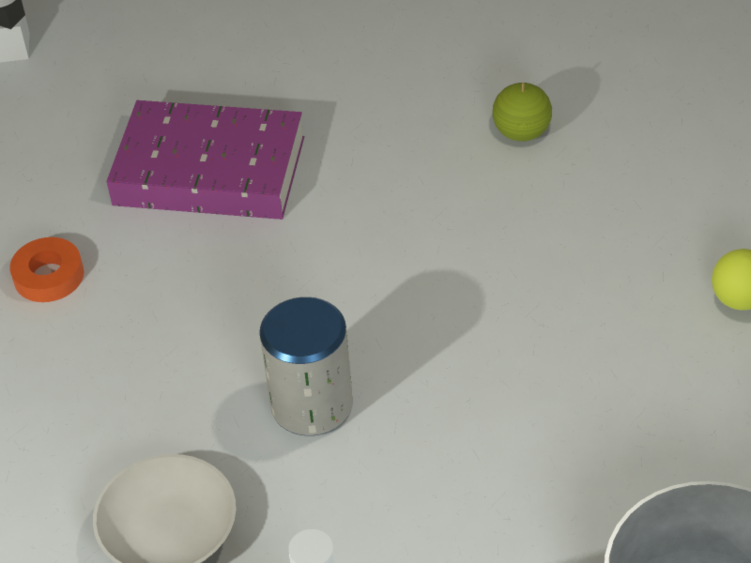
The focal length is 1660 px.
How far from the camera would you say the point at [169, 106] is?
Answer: approximately 171 centimeters
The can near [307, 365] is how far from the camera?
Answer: approximately 139 centimeters
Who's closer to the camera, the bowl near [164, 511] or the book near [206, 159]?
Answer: the bowl
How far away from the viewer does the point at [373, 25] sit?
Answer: approximately 184 centimeters
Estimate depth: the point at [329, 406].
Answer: approximately 144 centimeters
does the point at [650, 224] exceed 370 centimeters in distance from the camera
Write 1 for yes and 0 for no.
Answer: 0
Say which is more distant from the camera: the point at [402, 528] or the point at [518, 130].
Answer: the point at [518, 130]
